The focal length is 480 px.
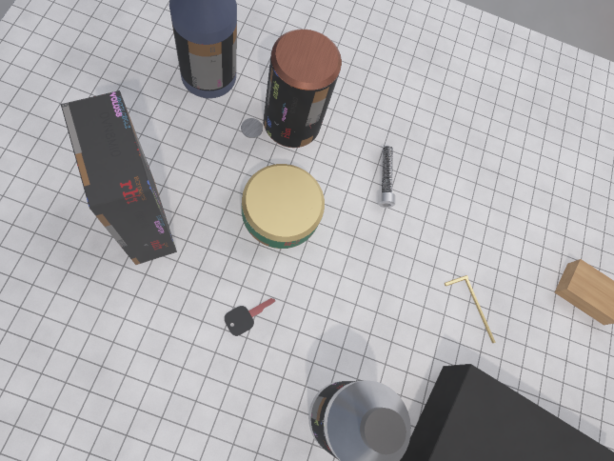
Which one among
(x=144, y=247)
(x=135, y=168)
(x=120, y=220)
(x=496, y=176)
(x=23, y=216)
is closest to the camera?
(x=135, y=168)

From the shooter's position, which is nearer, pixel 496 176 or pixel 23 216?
pixel 23 216

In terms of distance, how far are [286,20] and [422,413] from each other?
478 mm

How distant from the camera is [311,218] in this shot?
0.483 m

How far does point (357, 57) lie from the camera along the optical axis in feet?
1.948

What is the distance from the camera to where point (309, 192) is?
0.491 meters

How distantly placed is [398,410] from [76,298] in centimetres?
31.4

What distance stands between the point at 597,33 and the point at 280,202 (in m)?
1.950

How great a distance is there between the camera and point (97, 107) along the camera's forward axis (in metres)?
0.343

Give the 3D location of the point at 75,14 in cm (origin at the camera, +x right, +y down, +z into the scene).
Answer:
(-26.9, -25.1, 55.4)

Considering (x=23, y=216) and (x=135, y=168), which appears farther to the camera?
(x=23, y=216)

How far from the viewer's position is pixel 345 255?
514mm

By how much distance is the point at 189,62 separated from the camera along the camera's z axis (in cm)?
49.0

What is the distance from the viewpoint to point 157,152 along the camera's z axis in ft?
1.697

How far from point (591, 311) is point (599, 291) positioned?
0.077ft

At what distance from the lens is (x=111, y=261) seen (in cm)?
47.6

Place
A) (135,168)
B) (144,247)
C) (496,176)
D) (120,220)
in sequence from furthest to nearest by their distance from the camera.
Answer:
(496,176), (144,247), (120,220), (135,168)

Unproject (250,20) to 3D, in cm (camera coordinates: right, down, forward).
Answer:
(-6.9, -25.8, 58.7)

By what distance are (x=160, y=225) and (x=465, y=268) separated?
1.075 feet

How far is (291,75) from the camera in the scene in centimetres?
42.8

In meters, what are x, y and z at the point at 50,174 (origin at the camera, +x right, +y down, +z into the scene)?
(-0.265, -0.058, 0.493)

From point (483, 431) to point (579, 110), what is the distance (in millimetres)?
434
